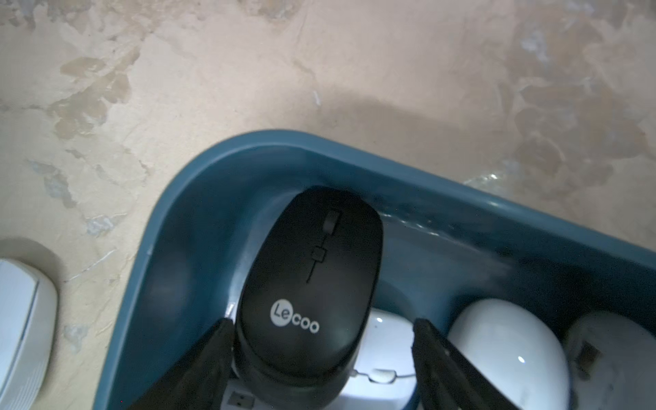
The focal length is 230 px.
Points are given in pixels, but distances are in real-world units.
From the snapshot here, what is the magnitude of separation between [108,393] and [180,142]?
0.406 ft

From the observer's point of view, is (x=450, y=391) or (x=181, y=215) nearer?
(x=450, y=391)

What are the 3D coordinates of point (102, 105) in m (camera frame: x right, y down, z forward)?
(-0.147, -0.060, 0.152)

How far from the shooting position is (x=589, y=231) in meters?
0.081

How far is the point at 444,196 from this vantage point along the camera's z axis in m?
0.083

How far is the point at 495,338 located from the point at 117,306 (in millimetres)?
229

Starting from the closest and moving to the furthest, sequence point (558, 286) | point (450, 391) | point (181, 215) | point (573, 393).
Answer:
point (450, 391), point (181, 215), point (573, 393), point (558, 286)

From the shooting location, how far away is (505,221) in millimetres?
87

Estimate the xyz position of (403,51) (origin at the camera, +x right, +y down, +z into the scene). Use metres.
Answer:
(0.052, -0.092, 0.150)

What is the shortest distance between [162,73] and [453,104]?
0.191 metres

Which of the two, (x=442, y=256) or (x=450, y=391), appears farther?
(x=442, y=256)

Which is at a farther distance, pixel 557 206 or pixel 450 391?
pixel 557 206

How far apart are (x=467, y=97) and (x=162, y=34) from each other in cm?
20.3

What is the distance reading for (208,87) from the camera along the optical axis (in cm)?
15.2

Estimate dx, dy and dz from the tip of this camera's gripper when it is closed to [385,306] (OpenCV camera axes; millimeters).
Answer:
(38, 11, 51)

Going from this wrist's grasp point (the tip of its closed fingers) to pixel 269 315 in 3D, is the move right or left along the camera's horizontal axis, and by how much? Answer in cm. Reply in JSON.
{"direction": "left", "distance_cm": 2.2}

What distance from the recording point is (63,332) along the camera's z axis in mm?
153

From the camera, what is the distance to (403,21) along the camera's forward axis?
0.150 metres

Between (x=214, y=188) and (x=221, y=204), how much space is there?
15mm

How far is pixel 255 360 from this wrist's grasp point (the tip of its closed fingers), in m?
0.028

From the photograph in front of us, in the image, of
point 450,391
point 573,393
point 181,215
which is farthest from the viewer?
point 573,393

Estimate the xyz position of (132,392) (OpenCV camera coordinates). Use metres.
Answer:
(-0.077, 0.071, 0.092)

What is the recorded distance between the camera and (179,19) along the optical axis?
0.152 meters

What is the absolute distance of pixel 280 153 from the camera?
9.2 centimetres

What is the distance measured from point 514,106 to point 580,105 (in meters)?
0.041

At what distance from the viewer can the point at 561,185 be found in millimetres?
146

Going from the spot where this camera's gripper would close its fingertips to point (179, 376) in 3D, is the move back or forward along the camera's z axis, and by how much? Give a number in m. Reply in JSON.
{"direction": "back", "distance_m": 0.030}
